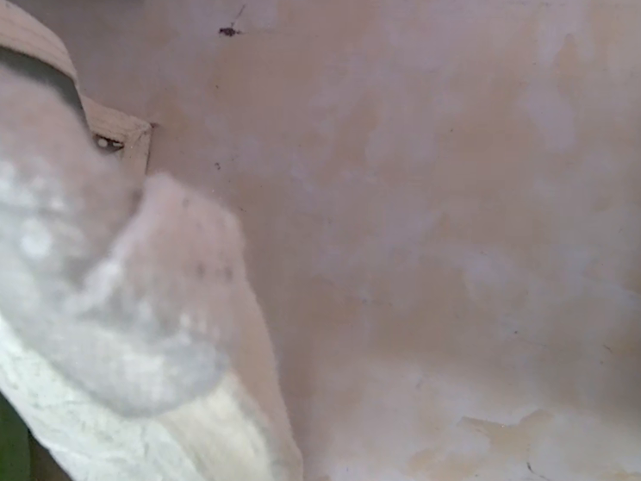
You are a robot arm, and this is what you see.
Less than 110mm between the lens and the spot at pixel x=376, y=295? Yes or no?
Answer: No.
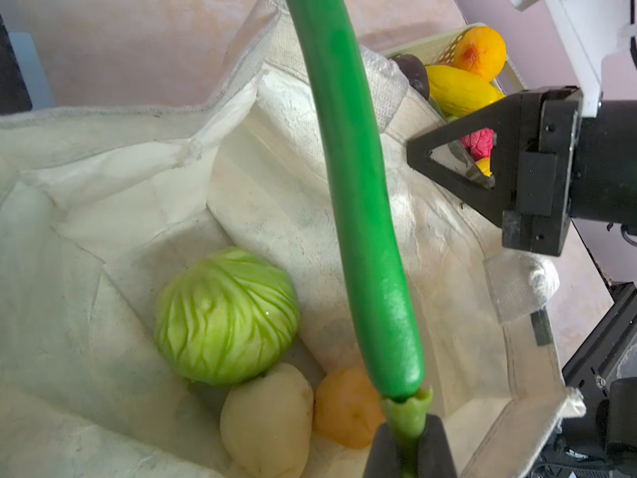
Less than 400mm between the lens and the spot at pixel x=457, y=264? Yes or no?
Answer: Yes.
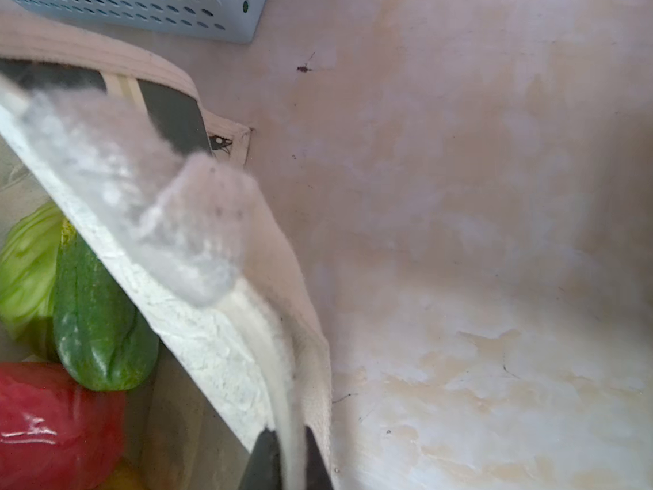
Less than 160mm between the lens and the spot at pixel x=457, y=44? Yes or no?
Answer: No.
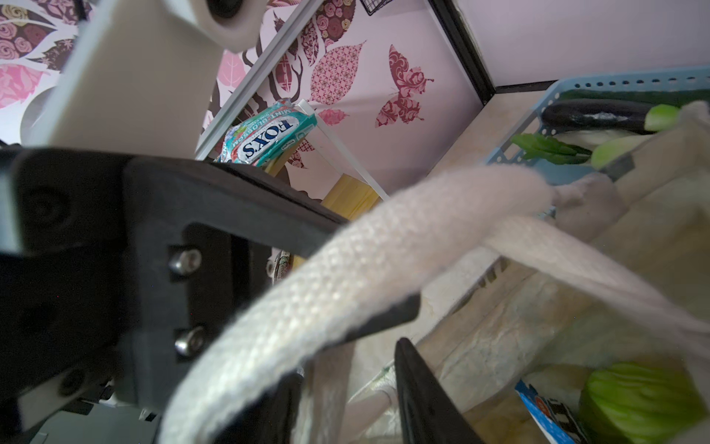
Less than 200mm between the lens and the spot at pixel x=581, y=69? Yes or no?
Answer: No.
